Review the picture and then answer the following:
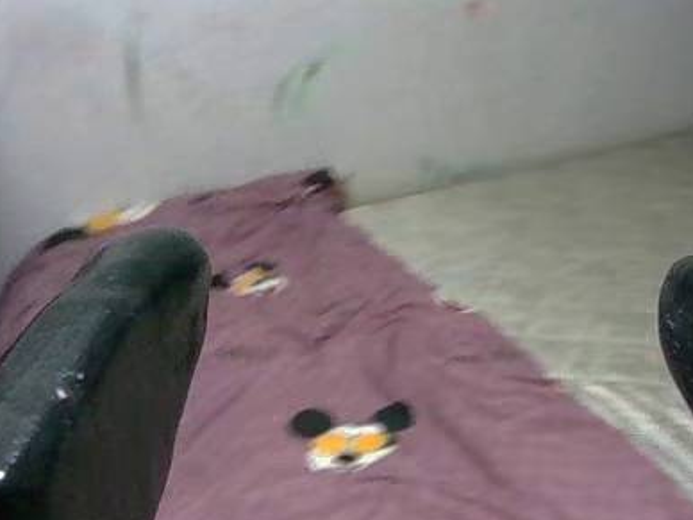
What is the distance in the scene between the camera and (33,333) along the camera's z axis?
74mm

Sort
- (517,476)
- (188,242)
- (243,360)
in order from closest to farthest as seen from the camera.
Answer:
(188,242)
(517,476)
(243,360)

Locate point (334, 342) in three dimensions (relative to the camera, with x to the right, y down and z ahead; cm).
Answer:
(-1.3, 10.6, 95.1)

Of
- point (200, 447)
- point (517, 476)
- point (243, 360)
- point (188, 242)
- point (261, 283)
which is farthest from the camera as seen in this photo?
point (261, 283)

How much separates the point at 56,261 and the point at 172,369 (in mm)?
1237

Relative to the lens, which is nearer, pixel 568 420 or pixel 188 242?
pixel 188 242

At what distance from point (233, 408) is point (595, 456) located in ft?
1.310

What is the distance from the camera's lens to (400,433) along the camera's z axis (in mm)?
768

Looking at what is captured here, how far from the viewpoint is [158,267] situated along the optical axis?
0.087m

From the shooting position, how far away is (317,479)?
72.0cm

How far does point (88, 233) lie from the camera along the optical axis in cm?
130.7

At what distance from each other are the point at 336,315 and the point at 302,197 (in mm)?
445

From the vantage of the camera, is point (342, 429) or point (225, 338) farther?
point (225, 338)

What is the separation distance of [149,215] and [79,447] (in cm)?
131.7

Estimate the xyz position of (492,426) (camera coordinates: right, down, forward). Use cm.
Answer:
(15.2, 17.2, 75.2)

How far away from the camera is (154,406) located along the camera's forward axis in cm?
8.4

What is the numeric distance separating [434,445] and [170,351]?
0.684 m

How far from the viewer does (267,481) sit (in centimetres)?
72.7

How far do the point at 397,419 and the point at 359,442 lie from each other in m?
0.051

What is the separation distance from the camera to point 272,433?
796mm

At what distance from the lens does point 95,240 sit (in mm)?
1272

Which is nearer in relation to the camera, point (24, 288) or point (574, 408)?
point (574, 408)

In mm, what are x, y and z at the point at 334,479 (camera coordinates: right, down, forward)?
(-10, 212, 716)
